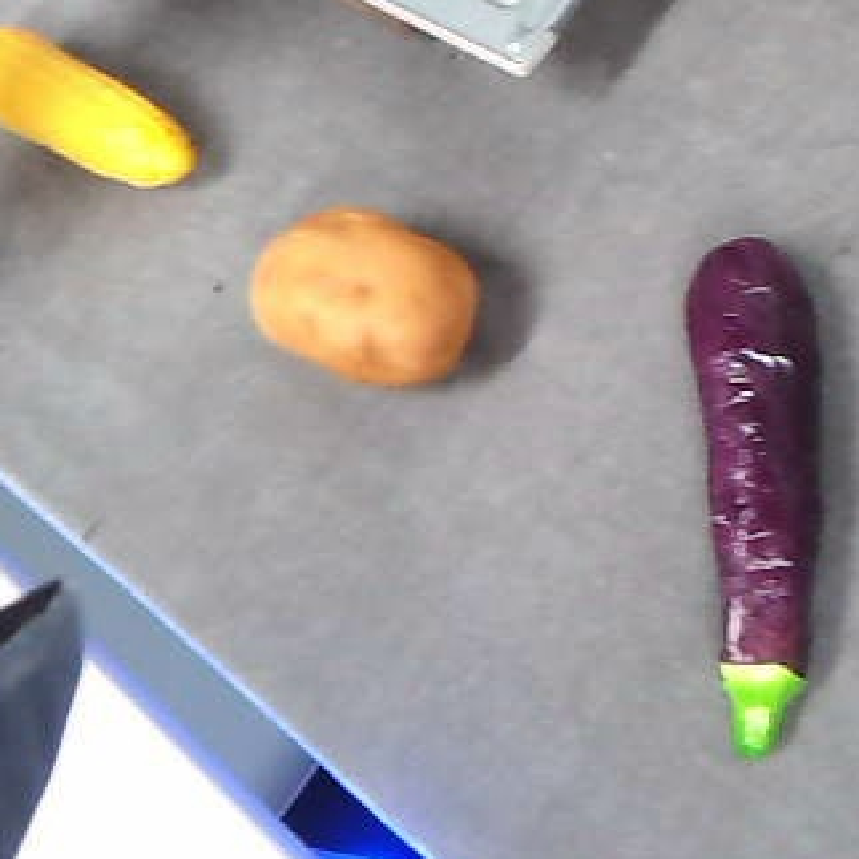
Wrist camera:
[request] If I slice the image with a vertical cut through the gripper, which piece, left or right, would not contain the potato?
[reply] Right.
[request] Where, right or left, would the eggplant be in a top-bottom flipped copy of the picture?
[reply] Right.
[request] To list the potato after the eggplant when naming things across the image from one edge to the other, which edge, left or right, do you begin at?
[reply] Right.
